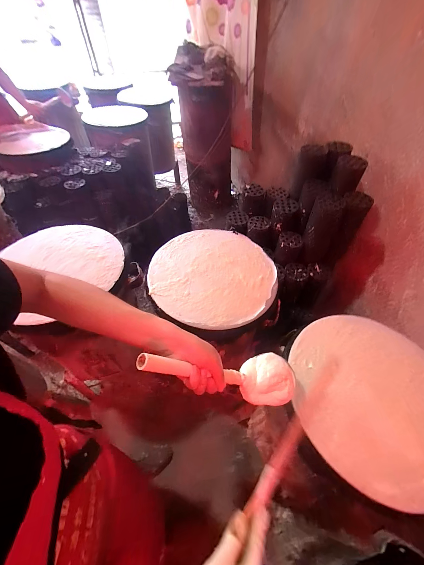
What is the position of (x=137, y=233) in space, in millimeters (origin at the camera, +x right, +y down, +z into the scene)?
(-526, -344, 1626)

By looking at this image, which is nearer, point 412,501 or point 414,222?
point 412,501

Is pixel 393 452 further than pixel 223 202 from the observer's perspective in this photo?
No

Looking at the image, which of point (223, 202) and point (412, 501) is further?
point (223, 202)

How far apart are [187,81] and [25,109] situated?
96.7 centimetres

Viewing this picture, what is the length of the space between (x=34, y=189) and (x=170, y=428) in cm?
138.5

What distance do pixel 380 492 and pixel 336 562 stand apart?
189 mm

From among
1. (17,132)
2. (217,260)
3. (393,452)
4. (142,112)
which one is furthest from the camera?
(142,112)

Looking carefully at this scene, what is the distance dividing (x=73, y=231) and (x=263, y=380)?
0.755 metres

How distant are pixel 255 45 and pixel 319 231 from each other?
159.4cm

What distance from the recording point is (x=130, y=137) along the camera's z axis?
136.5 cm

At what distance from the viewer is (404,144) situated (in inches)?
34.38

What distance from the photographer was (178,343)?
334 millimetres

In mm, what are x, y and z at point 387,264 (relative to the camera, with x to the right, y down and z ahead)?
(745, -76, 981)

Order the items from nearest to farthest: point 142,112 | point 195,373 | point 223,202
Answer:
1. point 195,373
2. point 142,112
3. point 223,202

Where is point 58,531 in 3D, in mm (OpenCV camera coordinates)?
(-184, 299, 276)

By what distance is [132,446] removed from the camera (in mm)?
1050

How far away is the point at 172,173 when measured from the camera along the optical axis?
88.12 inches

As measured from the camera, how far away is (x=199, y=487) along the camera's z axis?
1.016 meters

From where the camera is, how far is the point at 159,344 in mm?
334

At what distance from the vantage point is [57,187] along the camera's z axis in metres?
1.148

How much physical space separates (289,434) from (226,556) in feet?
0.603

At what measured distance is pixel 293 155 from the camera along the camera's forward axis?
1513 millimetres
